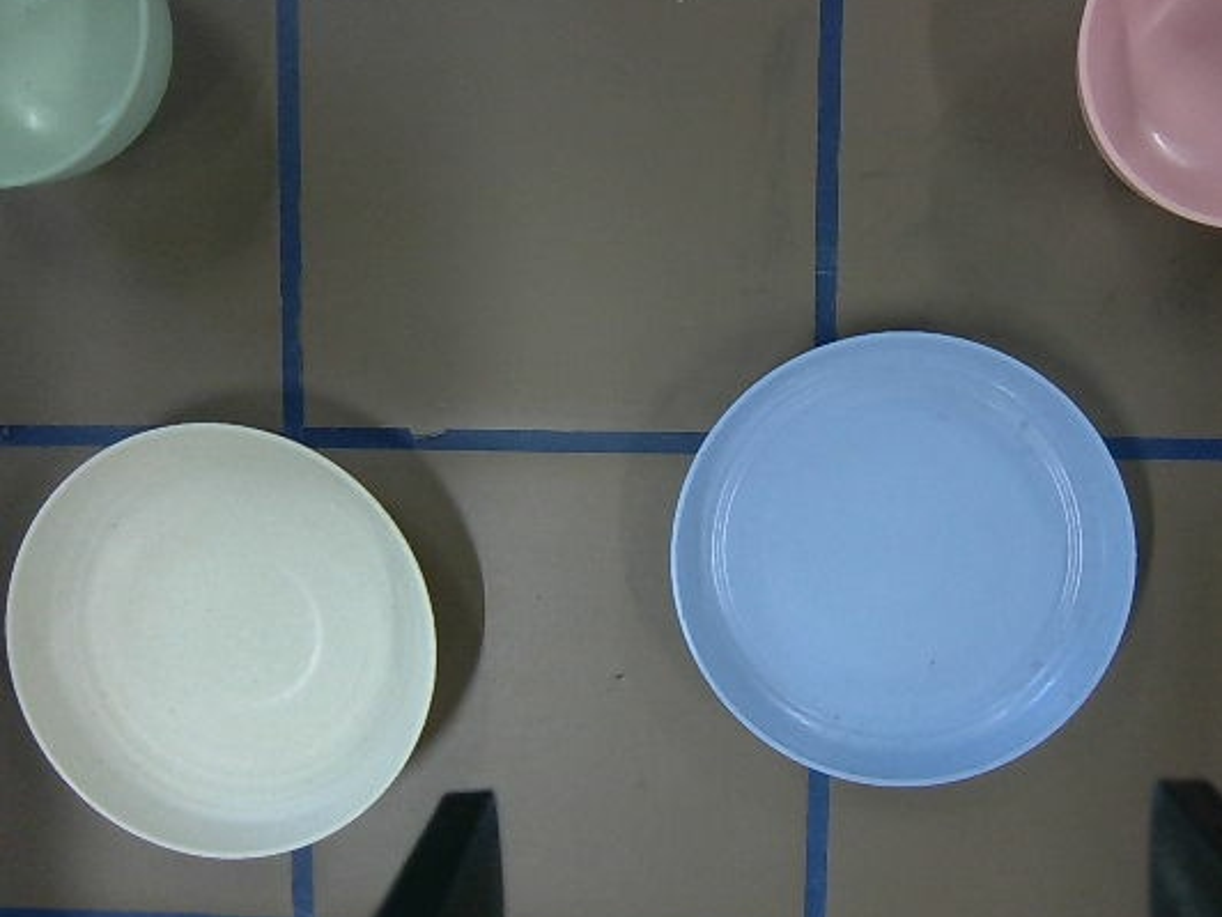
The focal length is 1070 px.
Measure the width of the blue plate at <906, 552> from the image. Edge to edge, the blue plate at <906, 552> spans 202 mm.
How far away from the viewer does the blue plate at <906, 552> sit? As far as I can tell, the blue plate at <906, 552> is 487 mm from the camera.
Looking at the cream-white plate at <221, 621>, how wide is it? The cream-white plate at <221, 621> has a width of 199 mm.
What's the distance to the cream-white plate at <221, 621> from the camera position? The range from the camera to the cream-white plate at <221, 621> is 500 mm.
